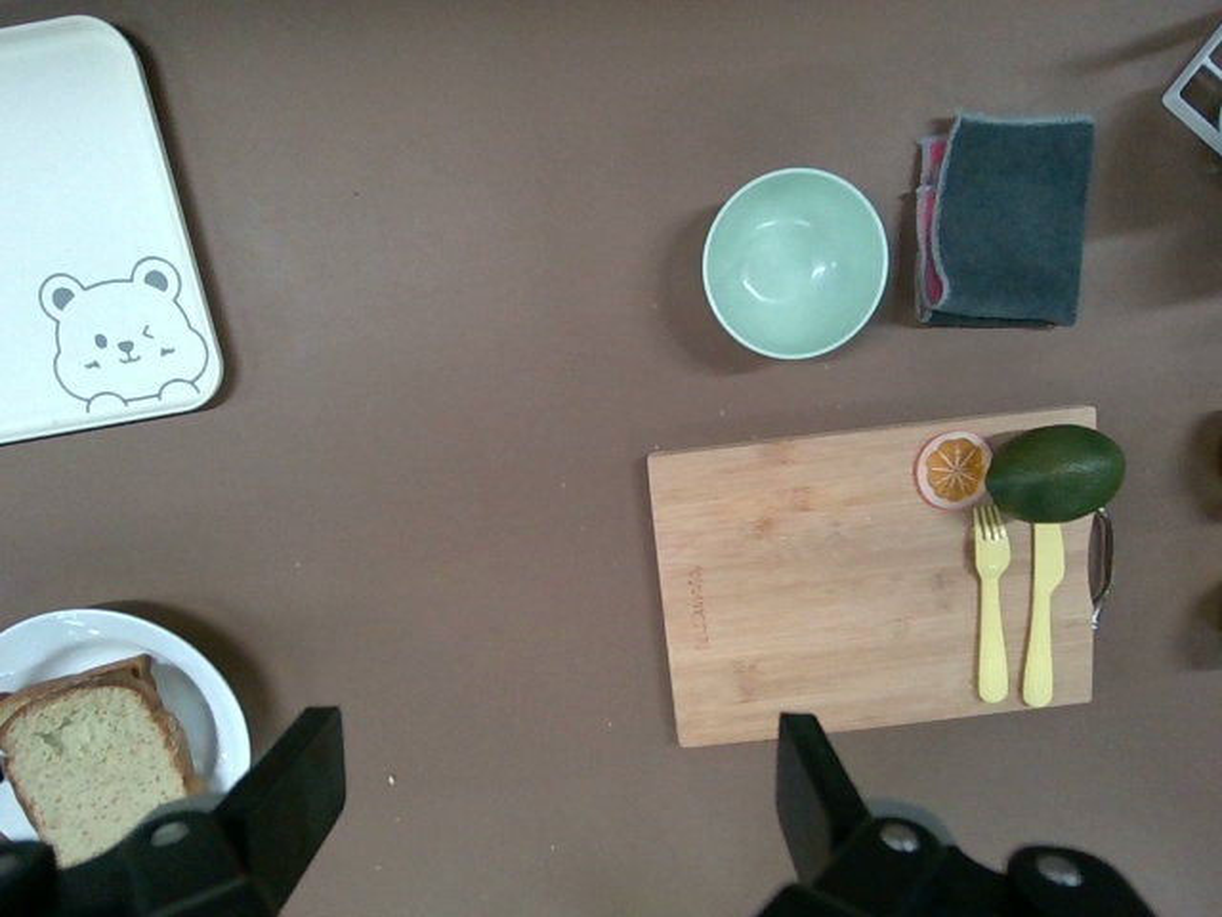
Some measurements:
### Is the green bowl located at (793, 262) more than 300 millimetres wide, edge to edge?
nope

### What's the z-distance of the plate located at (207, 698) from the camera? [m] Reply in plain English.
Measured from the camera, the plate located at (207, 698) is 0.569 metres away.

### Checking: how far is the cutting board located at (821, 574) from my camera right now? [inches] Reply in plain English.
In this image, the depth of the cutting board located at (821, 574) is roughly 21.9 inches.

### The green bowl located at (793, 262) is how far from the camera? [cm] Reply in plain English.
The green bowl located at (793, 262) is at a depth of 51.4 centimetres.

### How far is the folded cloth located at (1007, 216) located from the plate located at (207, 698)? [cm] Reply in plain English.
The folded cloth located at (1007, 216) and the plate located at (207, 698) are 68.5 centimetres apart.

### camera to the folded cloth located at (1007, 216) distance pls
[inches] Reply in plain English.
The camera is separated from the folded cloth located at (1007, 216) by 19.7 inches.

